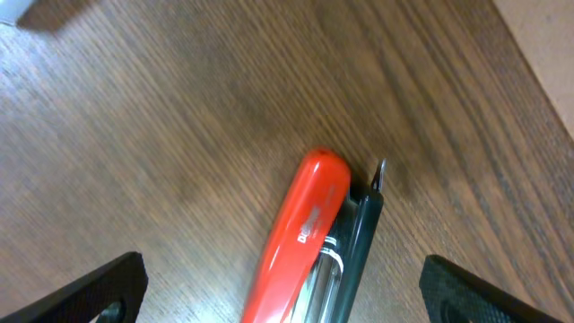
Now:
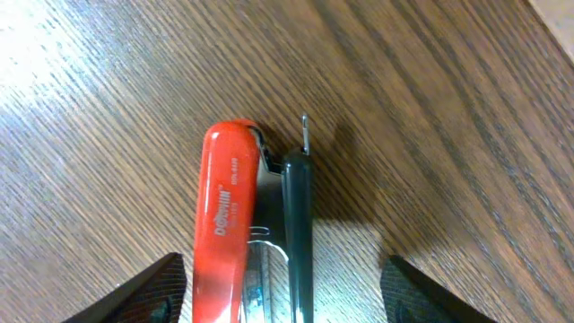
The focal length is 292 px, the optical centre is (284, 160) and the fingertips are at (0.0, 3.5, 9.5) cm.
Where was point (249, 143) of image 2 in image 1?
[345, 175]
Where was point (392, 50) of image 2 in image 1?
[435, 105]
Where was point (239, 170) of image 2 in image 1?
[333, 194]
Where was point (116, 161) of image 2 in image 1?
[195, 177]
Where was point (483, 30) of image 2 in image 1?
[503, 96]
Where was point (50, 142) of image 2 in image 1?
[135, 156]
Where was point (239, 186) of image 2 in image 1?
[329, 206]
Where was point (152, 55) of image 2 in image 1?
[239, 90]
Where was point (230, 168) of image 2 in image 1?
[326, 191]
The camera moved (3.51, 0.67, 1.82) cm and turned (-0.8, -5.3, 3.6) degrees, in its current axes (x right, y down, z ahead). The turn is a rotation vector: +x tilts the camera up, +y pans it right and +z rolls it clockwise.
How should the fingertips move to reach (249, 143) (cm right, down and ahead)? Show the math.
Match in image 1: (345, 175)
Lens distortion: small
Corrected for the turn = (345, 175) rotated by (0.8, 5.3, -3.6) degrees = (374, 166)
Parallax in x = 374 - 249 = 125 px
Pixels from centre = 374 - 284 = 90 px
Depth = (focal length * move right - pixels from centre * move ahead) / parallax = (292 * 3.51 - 90 * 1.82) / 125 = (1024.92 - 163.8) / 125 = 861.12 / 125 = 6.9 cm
Right of the camera = (x - centre x) * depth / focal length = (249 - 284) * 6.9 / 292 = -0.8 cm
Down from the camera = (y - centre y) * depth / focal length = (143 - 160) * 6.9 / 292 = -0.4 cm
Offset = (right, down, depth) - fingertips = (-0.8, -0.4, 6.9) - (0.0, 3.5, 9.5) = (-0.8, -3.9, -2.6) cm
Between the fingers? no
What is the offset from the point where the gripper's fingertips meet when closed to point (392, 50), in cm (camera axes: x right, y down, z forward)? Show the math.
Match in image 1: (435, 105)
Lens distortion: small
Corrected for the turn = (435, 105) rotated by (0.8, 5.3, -3.6) degrees = (467, 87)
Parallax in x = 467 - 392 = 75 px
Pixels from centre = 467 - 284 = 183 px
Depth = (focal length * move right - pixels from centre * move ahead) / parallax = (292 * 3.51 - 183 * 1.82) / 75 = (1024.92 - 333.06) / 75 = 691.86 / 75 = 9.2 cm
Right of the camera = (x - centre x) * depth / focal length = (392 - 284) * 9.2 / 292 = 3.4 cm
Down from the camera = (y - centre y) * depth / focal length = (50 - 160) * 9.2 / 292 = -3.5 cm
Offset = (right, down, depth) - fingertips = (3.4, -3.5, 9.2) - (0.0, 3.5, 9.5) = (3.4, -7.0, -0.3) cm
Between the fingers? no
